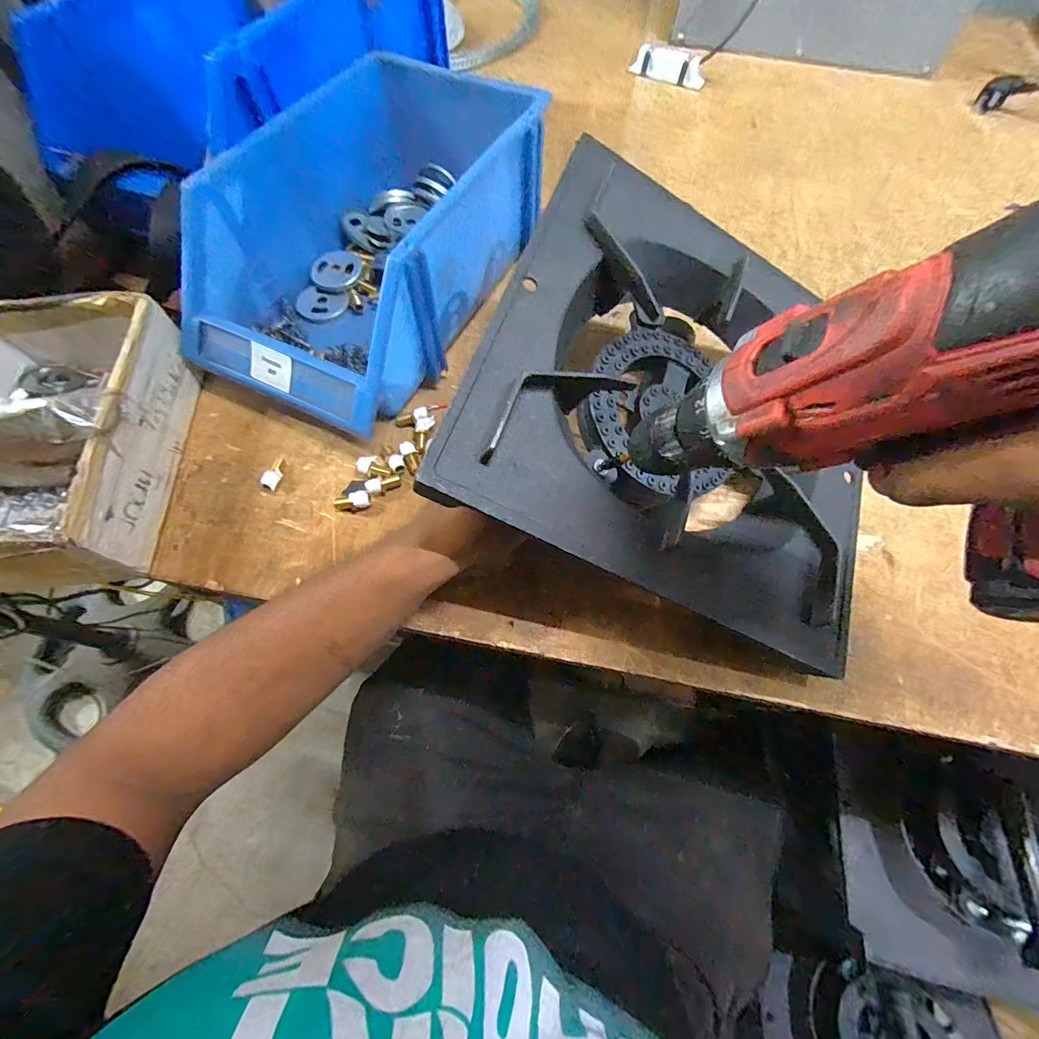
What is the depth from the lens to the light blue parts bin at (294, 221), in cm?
40.6
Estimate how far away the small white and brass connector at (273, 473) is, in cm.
36.7
